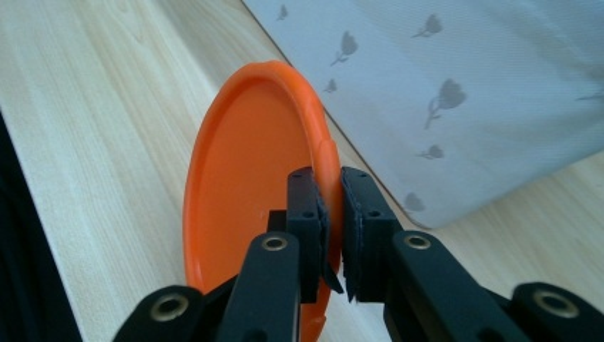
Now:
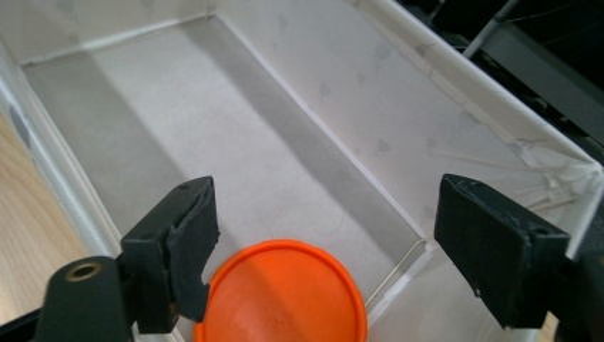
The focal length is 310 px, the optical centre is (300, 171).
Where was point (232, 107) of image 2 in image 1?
out of view
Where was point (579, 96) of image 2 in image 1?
out of view
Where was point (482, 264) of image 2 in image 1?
on the gripper
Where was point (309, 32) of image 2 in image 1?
out of view
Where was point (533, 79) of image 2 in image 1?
out of view
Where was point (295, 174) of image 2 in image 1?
hidden
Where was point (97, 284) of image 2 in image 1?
on the gripper
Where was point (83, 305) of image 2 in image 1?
on the gripper
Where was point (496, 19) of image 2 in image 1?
out of view
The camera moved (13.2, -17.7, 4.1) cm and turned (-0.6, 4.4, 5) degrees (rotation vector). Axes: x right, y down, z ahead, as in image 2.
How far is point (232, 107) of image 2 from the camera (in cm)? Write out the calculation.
In image 1: out of view, so can't triangulate
Depth ≈ 39.9 cm
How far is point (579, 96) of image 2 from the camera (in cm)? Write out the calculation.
In image 1: out of view, so can't triangulate
Depth ≈ 124.1 cm
